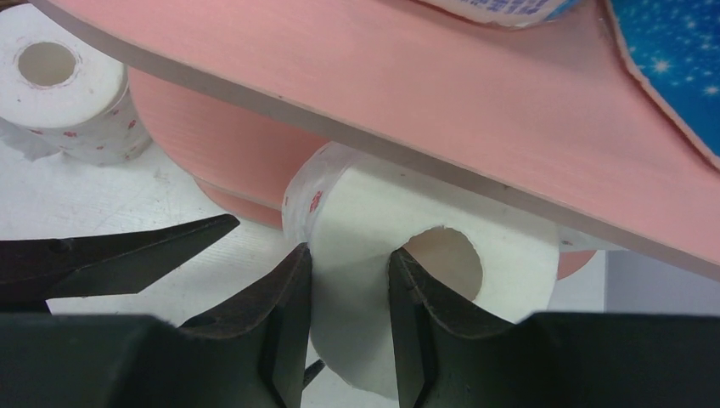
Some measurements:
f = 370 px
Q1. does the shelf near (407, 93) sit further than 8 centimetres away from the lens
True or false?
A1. true

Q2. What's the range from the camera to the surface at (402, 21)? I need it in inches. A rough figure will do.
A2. It's about 4 inches away.

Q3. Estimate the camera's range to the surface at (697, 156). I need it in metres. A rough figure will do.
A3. That's 0.12 metres.

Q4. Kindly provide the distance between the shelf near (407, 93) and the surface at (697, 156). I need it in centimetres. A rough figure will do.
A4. Just about 10 centimetres.

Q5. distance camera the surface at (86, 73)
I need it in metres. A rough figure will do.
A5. The surface at (86, 73) sits about 0.30 metres away.

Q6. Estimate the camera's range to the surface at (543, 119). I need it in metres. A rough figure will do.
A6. Depth: 0.11 metres.

